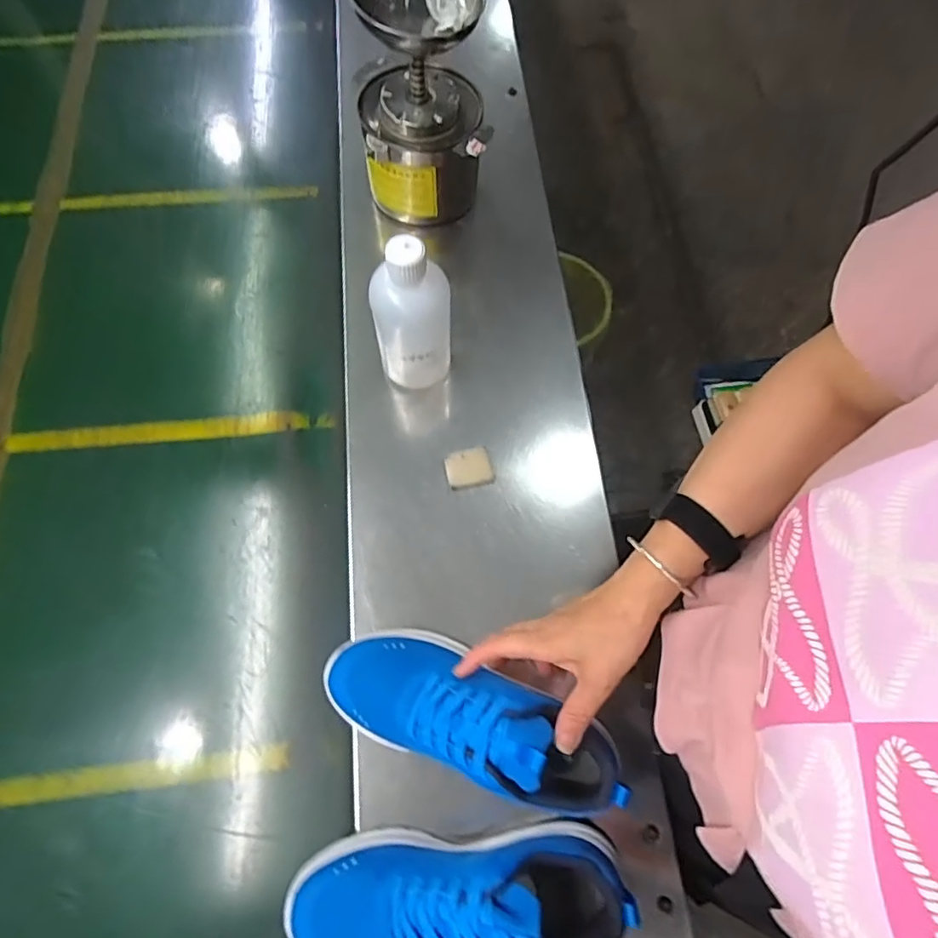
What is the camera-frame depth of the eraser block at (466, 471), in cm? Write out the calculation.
Edges: (444, 473), (491, 464)
Physical span across the line of sight ≈ 5.0 cm
Span in the image = √((491 - 444)² + (473 - 464)²) = 48 px
Focal length ≈ 560 px
Depth = focal length · physical span / span in the image = 560 · 5.0 / 48 = 58.3 cm
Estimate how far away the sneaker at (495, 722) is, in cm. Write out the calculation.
Edges: (329, 657), (629, 791)
Physical span across the line of sight ≈ 26.5 cm
Span in the image = √((629 - 329)² + (791 - 657)²) = 329 px
Depth = focal length · physical span / span in the image = 560 · 26.5 / 329 = 45.1 cm
